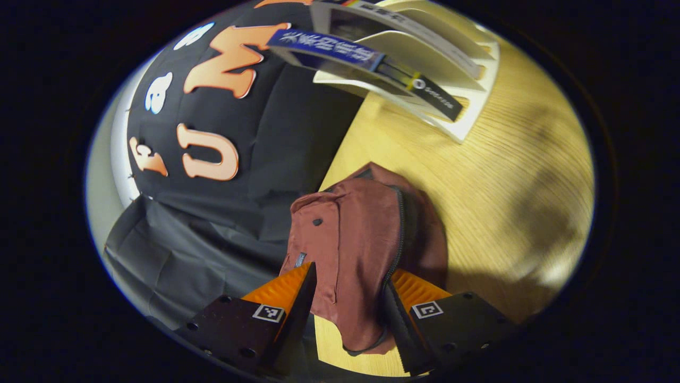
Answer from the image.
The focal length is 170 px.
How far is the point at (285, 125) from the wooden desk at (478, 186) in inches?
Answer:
23.9
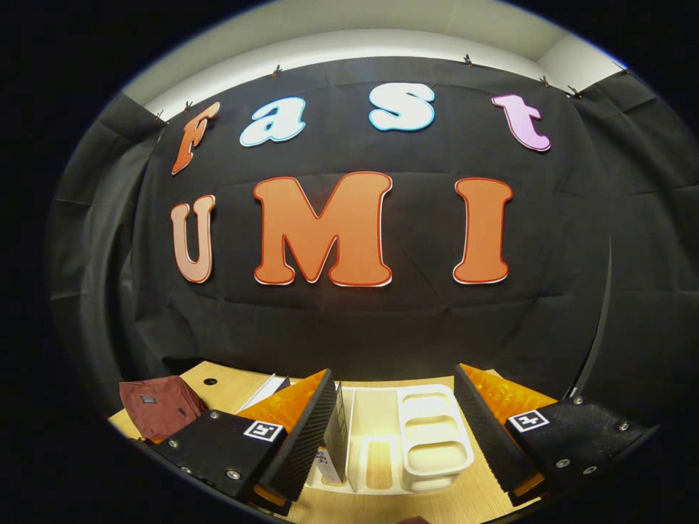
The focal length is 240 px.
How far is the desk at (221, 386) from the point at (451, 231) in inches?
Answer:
34.1
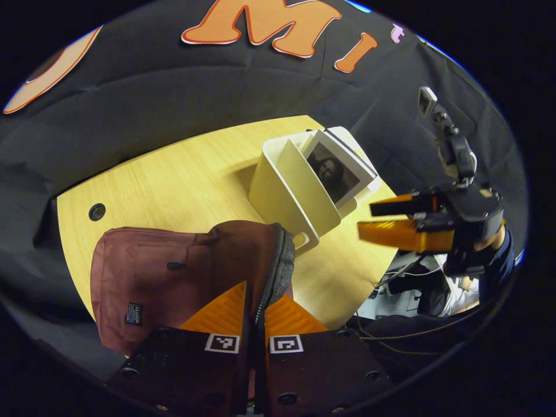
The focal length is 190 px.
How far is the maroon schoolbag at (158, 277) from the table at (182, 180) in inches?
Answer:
12.4
